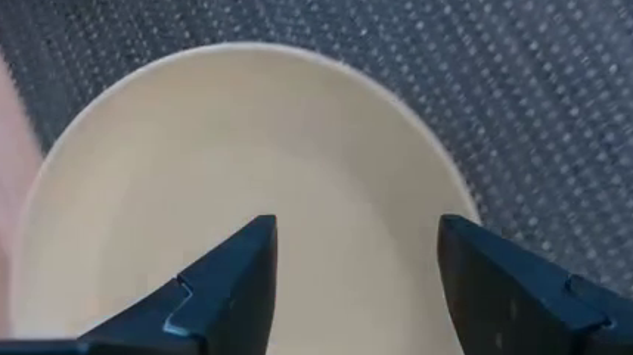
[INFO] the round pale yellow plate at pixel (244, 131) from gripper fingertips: 4 inches
